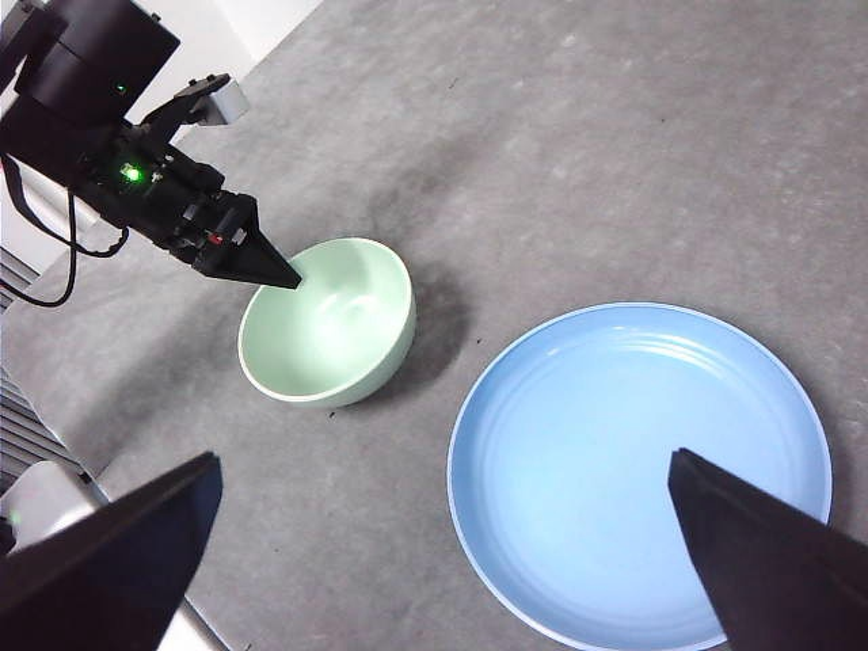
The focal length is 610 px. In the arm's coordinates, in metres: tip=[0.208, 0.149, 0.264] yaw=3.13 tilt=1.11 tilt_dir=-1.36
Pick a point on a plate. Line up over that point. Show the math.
Plate: at (638, 475)
Spot straight below the gripper: below the image
Error right in the image ≈ 0.020 m
Error up in the image ≈ 0.101 m
Image right, in the arm's axes = (cos(yaw), sin(yaw)) = (cos(3.13), sin(3.13)) = (-1.000, 0.012)
Image up, in the arm's axes = (-sin(yaw), cos(yaw)) = (-0.012, -1.000)
Move = error right · image right + error up · image up = 0.020 · (-1.000, 0.012) + 0.101 · (-0.012, -1.000) = (-0.021, -0.101) m
New position = tip + move = (0.208, 0.149) + (-0.021, -0.101) = (0.187, 0.048) m
Distance to move = √((-0.021)² + (-0.101)²) = 0.103 m
Lined up already (within 0.02 m)? 0.103 ≥ 0.02, so no
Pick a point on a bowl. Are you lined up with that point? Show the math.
Bowl: at (328, 324)
Spot straight below the gripper: below the image
Error right in the image ≈ -0.190 m
Error up in the image ≈ 0.257 m
Image right, in the arm's axes = (cos(yaw), sin(yaw)) = (cos(3.13), sin(3.13)) = (-1.000, 0.012)
Image up, in the arm's axes = (-sin(yaw), cos(yaw)) = (-0.012, -1.000)
Move = error right · image right + error up · image up = -0.190 · (-1.000, 0.012) + 0.257 · (-0.012, -1.000) = (0.187, -0.259) m
New position = tip + move = (0.208, 0.149) + (0.187, -0.259) = (0.395, -0.110) m
Distance to move = √(0.187² + (-0.259)²) = 0.319 m
Lined up (within 0.02 m)? 0.319 ≥ 0.02, so no
